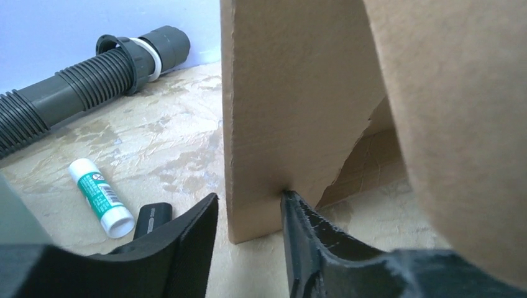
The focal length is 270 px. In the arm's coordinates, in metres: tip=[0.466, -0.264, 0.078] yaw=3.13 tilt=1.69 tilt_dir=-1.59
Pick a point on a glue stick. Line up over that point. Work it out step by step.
Glue stick: at (114, 215)
Going straight down, the gripper lands at: (253, 194)
Offset right in the picture ≈ -0.102 m
Offset up in the picture ≈ 0.017 m, ignoring height (the point only appears below the landing spot because of the viewpoint)
Picture right, in the arm's axes = (cos(yaw), sin(yaw)) = (cos(3.13), sin(3.13)) = (-1.000, 0.012)
Picture up, in the arm's axes = (-sin(yaw), cos(yaw)) = (-0.012, -1.000)
Move = offset right × picture right + offset up × picture up = -0.102 × (-1.000, 0.012) + 0.017 × (-0.012, -1.000) = (0.102, -0.018) m
New position = tip + move = (0.466, -0.264) + (0.102, -0.018) = (0.568, -0.282) m
Distance to move = √(0.102² + (-0.018)²) = 0.104 m
Lined up already (within 0.02 m)? 0.104 ≥ 0.02, so no
